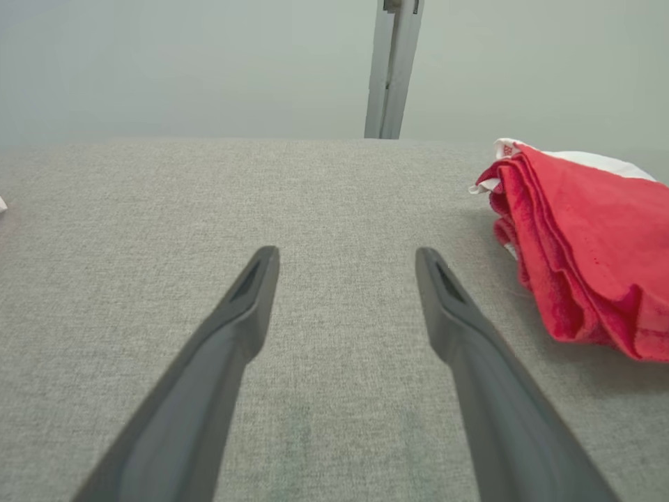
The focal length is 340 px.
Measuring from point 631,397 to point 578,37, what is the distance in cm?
70.7

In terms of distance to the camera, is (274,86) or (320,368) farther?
(274,86)

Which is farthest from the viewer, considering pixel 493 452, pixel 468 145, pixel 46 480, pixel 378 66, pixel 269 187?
pixel 378 66

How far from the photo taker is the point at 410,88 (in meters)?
0.633

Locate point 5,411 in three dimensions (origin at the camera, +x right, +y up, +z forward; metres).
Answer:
(-0.146, -0.072, 0.145)

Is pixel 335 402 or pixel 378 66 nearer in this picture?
pixel 335 402

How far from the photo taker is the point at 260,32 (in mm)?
543

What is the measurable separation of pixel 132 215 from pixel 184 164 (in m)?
0.083

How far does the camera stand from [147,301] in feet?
0.625

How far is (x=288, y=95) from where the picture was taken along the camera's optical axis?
61.4 cm

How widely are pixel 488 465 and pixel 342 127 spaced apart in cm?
66.9

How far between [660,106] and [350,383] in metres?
0.974

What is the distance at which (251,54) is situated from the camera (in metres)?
0.563

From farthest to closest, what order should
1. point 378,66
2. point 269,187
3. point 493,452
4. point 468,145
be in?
point 378,66
point 468,145
point 269,187
point 493,452

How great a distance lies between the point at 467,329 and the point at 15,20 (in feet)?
2.537

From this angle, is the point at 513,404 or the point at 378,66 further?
the point at 378,66

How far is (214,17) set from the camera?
52.2 cm

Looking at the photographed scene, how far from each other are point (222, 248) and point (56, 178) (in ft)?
0.622

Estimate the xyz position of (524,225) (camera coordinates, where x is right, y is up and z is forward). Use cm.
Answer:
(10.6, 1.4, 18.7)

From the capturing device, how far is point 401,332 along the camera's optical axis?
184 mm

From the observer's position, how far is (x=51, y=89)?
56.2 centimetres

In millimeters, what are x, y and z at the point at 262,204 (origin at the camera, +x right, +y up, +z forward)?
(-55, 36, 262)

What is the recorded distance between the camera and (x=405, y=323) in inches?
7.38
